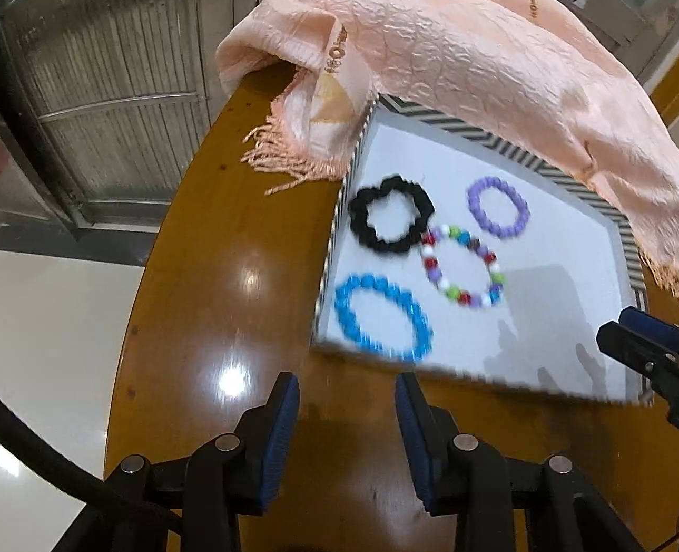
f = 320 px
Of the spot at [446, 328] and the spot at [201, 88], the one farther from the camera is the spot at [201, 88].
In camera coordinates, the spot at [117, 373] has a depth of 0.171 metres.
From the viewpoint, the spot at [376, 56] is farther than the spot at [462, 369] by approximately 0.059 metres.
Between the spot at [437, 258] and the spot at [169, 488], the one closer to the camera is the spot at [169, 488].
